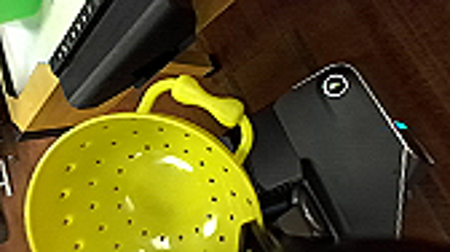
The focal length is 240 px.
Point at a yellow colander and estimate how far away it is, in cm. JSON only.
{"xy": [140, 189], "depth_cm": 17.3}
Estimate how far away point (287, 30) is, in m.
0.91
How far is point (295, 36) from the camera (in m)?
0.90
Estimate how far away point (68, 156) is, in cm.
15.9
